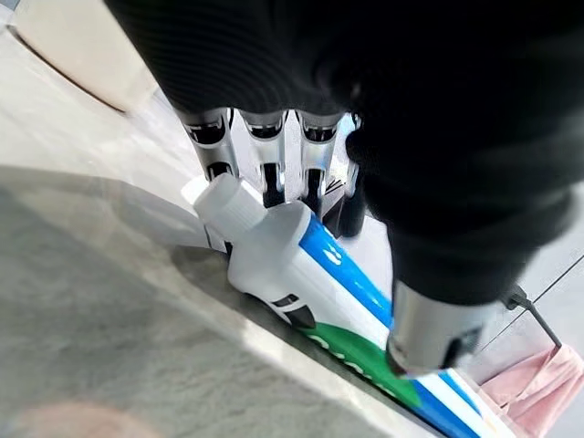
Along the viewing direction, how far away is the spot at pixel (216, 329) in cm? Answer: The depth is 9.2 centimeters.
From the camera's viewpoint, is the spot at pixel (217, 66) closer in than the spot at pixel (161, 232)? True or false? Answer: true
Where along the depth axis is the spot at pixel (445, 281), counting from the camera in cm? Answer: It's about 6.9 centimeters away.
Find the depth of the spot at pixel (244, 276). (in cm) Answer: That's 10.9 centimeters.
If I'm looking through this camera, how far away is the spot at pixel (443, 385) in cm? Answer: About 15.3 centimeters.
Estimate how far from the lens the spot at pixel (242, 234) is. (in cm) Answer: 11.3 centimeters or so.
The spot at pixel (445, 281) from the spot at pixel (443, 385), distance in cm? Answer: About 11.6 centimeters apart.
